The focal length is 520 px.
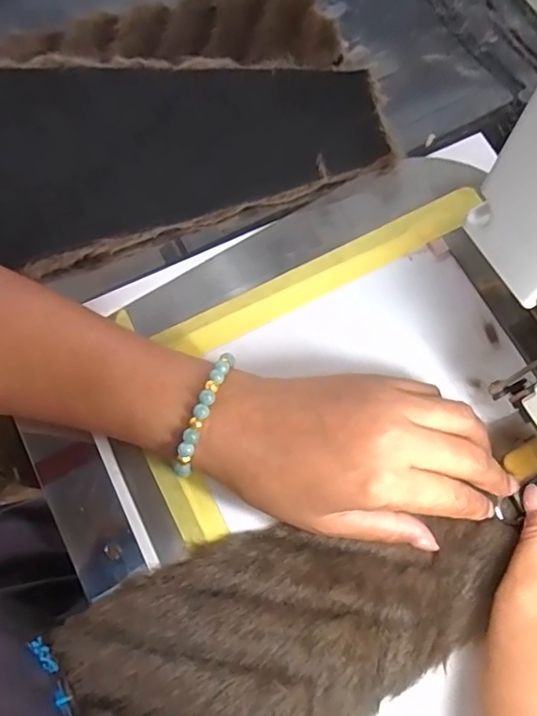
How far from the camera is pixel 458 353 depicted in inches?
12.34

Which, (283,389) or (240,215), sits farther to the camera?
(240,215)

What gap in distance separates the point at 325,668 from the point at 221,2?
15.97 inches

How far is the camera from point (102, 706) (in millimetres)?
241

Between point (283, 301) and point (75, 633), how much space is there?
0.699ft

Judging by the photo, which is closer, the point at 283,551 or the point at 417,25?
the point at 283,551

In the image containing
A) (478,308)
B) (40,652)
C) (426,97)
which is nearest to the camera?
(40,652)

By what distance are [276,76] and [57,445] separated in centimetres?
54.0

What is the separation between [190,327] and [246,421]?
9.4 cm

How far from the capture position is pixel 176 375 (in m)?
0.255

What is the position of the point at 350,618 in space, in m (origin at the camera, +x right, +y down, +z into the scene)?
(0.041, 0.131, 0.252)

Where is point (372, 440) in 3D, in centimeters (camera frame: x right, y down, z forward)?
(4.6, 3.7, 22.7)

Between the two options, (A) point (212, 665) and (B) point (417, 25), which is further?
(B) point (417, 25)

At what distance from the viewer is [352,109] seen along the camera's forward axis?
0.348 m

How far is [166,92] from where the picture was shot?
32.8 cm

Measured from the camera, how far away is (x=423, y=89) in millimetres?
378

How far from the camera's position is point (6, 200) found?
0.317 meters

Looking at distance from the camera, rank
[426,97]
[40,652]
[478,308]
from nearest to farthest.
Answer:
1. [40,652]
2. [478,308]
3. [426,97]

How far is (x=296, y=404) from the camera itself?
24.6 centimetres

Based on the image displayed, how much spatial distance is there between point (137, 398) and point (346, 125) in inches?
8.74

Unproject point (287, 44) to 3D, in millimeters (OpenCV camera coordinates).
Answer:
(13, -202, 355)

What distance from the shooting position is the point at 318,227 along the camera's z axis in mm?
342

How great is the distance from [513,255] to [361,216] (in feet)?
0.565
